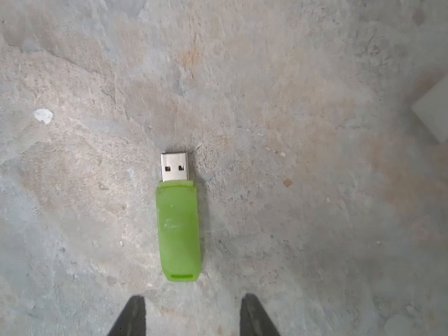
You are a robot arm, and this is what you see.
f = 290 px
Operator: How does the arm need to move the fingertips, in the gripper frame, to reach the green usb drive at column 177, row 196, in centimeters?
Robot: Left: 0.8 centimeters; up: 1.0 centimeters; forward: 4.3 centimeters
